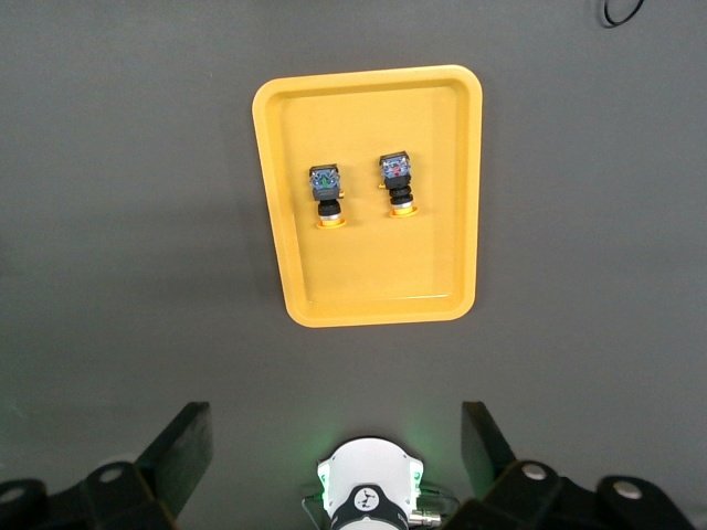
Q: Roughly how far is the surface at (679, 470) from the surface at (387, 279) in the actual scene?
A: Estimated: 65.5 centimeters.
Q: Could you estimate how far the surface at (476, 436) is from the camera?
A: It's roughly 12.7 centimeters from the lens.
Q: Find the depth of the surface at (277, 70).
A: Maybe 50.3 centimeters.
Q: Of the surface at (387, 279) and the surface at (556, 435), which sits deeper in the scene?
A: The surface at (556, 435), by depth.
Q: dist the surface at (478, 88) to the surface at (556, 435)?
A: I get 59.2 centimeters.
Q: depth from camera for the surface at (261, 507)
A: Around 83.4 centimeters.
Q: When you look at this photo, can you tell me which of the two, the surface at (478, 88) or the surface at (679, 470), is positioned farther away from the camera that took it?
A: My answer is the surface at (679, 470).
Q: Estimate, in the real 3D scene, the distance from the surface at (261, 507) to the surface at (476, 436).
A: ~85.3 centimeters
